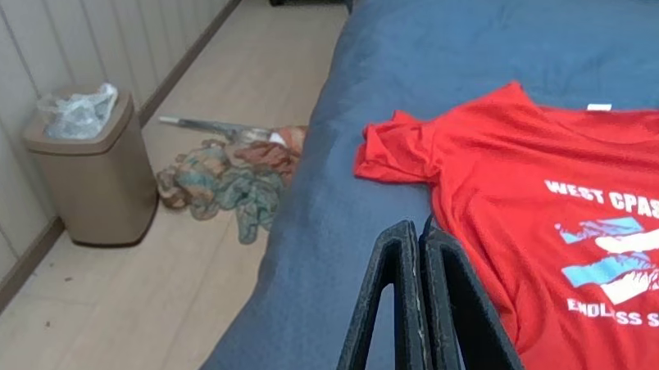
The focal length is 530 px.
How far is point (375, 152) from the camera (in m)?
0.517
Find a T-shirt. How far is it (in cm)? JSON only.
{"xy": [651, 224], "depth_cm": 51.7}
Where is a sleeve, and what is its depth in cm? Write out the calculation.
Location: (396, 153)
Opposite edges: (360, 146), (432, 146)
Size in pixels = 432 − 360 = 72 px
Real size ≈ 7.1 cm
Depth = focal length × real size ÷ size in pixels = 530 × 7.1 ÷ 72 = 52.3 cm
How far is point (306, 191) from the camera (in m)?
0.522
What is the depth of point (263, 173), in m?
1.342
